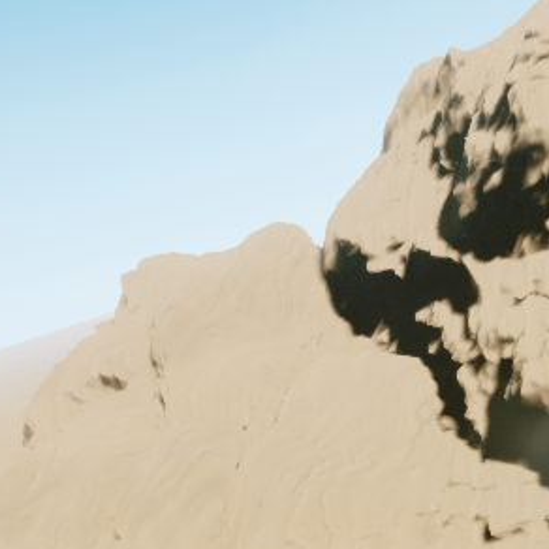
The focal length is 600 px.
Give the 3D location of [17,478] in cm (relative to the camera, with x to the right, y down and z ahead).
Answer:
(-2068, 1638, 5140)

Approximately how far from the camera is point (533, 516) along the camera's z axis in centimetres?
4399

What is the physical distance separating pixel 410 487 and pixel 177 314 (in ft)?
99.3

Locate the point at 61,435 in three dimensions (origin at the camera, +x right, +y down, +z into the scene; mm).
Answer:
(-21342, 16005, 63308)

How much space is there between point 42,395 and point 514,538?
166ft

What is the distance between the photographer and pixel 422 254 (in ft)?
181

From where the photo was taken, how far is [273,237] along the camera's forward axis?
239 feet

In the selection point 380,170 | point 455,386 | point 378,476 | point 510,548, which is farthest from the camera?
point 380,170

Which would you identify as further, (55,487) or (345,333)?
(345,333)

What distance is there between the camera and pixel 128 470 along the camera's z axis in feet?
166

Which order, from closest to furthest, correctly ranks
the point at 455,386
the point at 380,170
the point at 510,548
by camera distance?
the point at 510,548 < the point at 455,386 < the point at 380,170

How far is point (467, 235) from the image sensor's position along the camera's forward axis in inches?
1924

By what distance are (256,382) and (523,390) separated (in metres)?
26.2

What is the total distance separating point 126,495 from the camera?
48766mm

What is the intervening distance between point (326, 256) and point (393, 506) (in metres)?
29.3

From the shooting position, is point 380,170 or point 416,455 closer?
point 416,455

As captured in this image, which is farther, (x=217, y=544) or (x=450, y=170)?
(x=450, y=170)

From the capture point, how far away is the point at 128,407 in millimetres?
63933

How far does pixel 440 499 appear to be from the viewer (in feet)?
151

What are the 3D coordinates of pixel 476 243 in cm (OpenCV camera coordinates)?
(1670, -263, 4853)

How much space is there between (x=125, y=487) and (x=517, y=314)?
109 ft

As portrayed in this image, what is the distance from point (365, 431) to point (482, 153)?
24802mm

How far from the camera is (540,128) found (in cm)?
4033
